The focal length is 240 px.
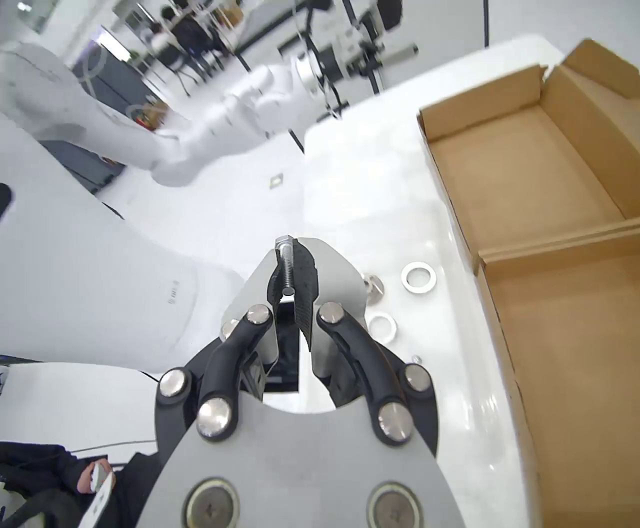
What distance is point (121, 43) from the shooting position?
387.2 centimetres

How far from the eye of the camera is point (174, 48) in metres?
3.104

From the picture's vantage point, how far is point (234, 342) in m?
0.077

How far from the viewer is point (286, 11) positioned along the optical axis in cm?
60.4

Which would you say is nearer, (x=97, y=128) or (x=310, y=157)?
(x=97, y=128)

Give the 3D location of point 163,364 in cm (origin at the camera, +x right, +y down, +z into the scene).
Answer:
(-23.3, 17.6, 38.9)

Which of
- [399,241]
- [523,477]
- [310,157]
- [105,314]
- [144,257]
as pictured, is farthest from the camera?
[310,157]

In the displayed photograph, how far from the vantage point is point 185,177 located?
1.796 feet

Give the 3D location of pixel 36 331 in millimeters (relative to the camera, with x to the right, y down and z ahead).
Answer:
(-304, 85, 256)

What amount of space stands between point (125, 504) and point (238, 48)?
1.440 m

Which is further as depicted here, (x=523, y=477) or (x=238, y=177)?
(x=238, y=177)

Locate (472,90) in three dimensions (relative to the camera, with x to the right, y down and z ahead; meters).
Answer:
(0.298, -0.295, 0.396)

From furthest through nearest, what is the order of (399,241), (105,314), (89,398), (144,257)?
1. (89,398)
2. (399,241)
3. (144,257)
4. (105,314)

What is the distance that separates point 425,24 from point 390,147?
495mm

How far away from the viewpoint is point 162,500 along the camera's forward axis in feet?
0.145

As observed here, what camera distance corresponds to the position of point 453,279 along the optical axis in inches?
13.66

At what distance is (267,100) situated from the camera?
0.390m

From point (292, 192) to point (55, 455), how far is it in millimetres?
1647

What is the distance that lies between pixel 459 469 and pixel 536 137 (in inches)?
20.02

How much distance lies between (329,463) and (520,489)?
35.0cm

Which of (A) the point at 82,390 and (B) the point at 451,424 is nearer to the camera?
(B) the point at 451,424

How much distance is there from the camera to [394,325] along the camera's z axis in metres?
0.356

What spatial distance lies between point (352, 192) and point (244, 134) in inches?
9.81
